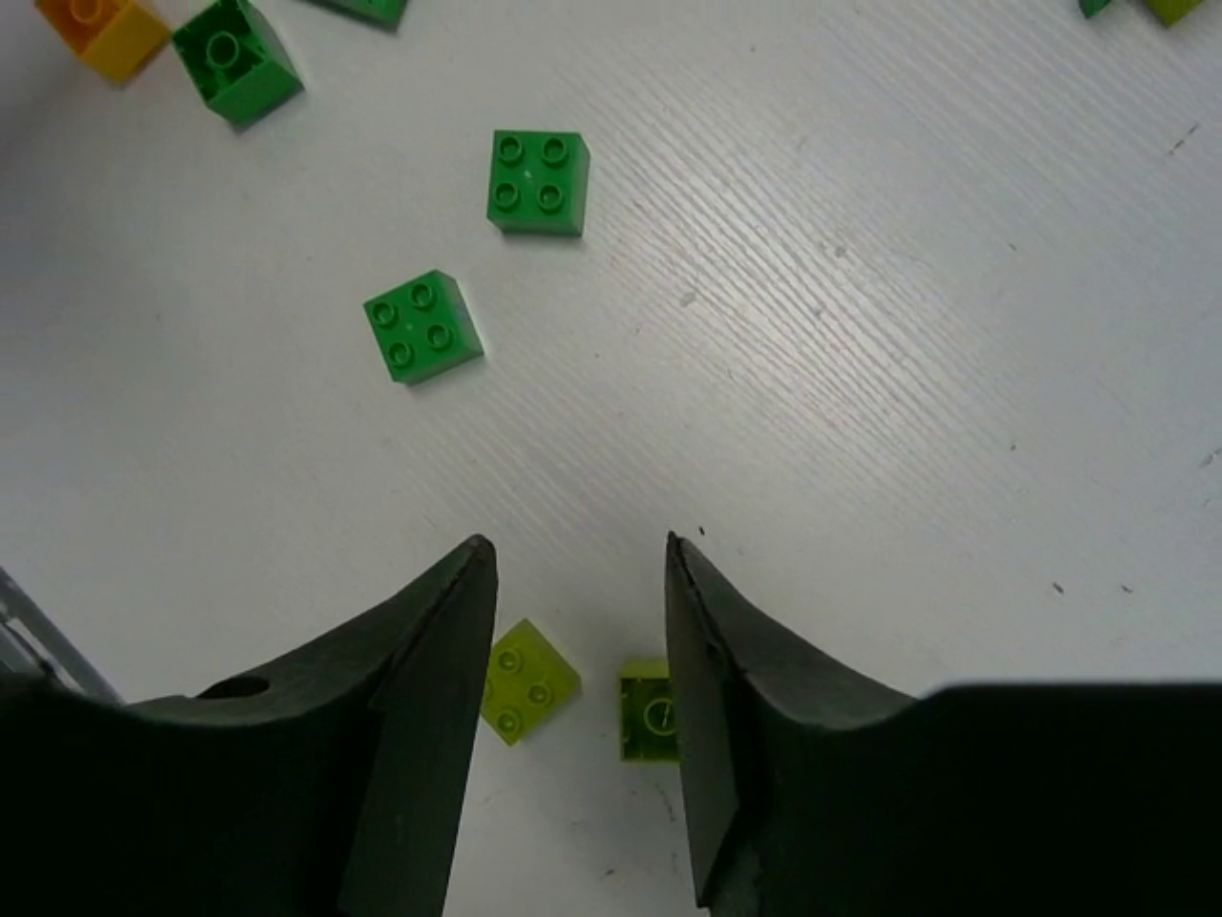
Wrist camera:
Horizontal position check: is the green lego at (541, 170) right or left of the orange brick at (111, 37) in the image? Right.
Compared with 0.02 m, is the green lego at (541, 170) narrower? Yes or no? No.
